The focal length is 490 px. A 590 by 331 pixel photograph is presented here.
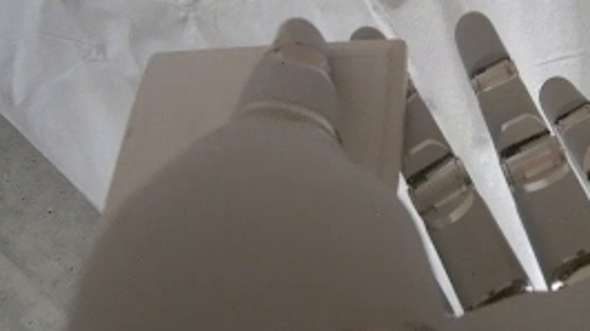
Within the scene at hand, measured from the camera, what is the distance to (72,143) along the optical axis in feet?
3.08

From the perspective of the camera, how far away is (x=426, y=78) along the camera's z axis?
0.58 m

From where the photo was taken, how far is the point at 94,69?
86.9cm

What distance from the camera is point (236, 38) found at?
0.71 metres

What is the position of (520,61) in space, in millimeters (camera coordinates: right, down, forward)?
(255, -110, 518)

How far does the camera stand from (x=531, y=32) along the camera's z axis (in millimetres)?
496

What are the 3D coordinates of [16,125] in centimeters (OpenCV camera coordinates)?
(-41.8, -5.7, 93.4)

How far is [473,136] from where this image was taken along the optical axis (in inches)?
22.63

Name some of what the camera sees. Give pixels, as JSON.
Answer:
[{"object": "calculator", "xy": [205, 114]}]

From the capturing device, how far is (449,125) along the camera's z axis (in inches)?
23.12

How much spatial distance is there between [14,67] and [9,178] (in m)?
0.19

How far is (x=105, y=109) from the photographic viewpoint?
901 millimetres
